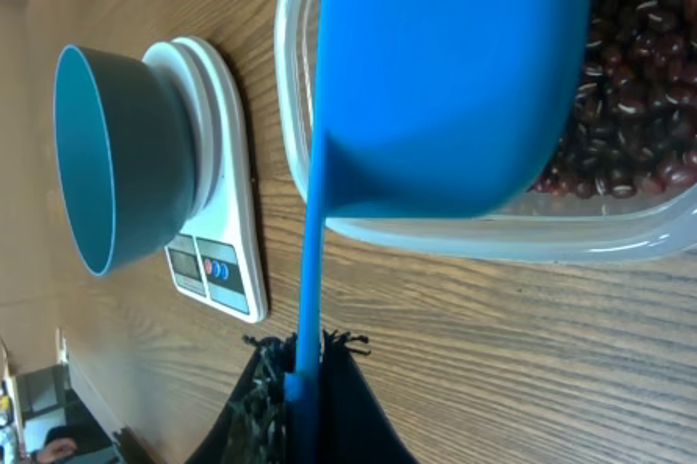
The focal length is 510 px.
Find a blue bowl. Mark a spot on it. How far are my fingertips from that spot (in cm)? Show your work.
Where the fingertips would meet: at (316, 366), depth ≈ 9.5 cm
Blue bowl: at (121, 119), depth ≈ 31.0 cm
Forward = object depth − fingertip depth = 31.0 − 9.5 = 21.5 cm
Right of the fingertips ≈ -11.9 cm
Down from the fingertips ≈ -7.1 cm
Distance = √(forward² + right² + down²) = √(21.5² + (-11.9)² + (-7.1)²) = 25.6 cm
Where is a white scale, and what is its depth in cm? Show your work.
Position in the image: (215, 265)
Opposite edges: (187, 38), (221, 309)
Size in the image = √((221 − 187)² + (309 − 38)²) = 273 px
Physical size ≈ 21.5 cm
Distance from the camera = focal length × physical size / size in the image = 510 × 21.5 / 273 = 40.2 cm
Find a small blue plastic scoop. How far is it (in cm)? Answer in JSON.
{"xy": [451, 38], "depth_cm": 9.6}
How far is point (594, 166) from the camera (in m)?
0.15
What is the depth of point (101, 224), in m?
0.43
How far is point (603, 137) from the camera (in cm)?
14.6
